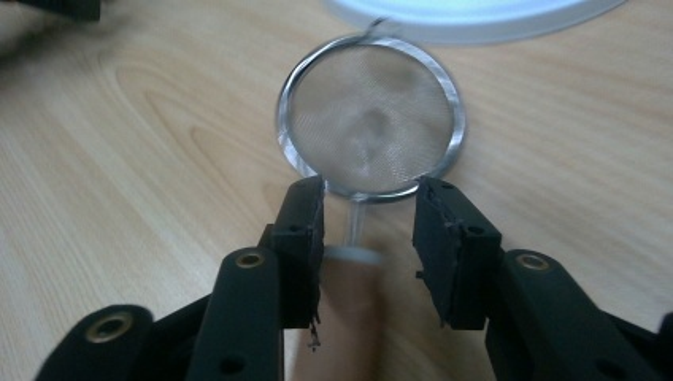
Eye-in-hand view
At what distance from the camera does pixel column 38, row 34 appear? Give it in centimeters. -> Around 26.1 cm
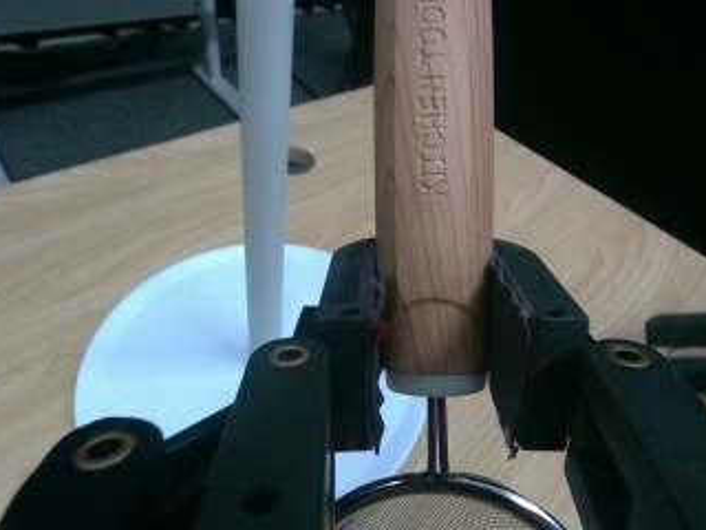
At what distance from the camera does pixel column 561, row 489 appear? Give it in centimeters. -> Around 27.0 cm
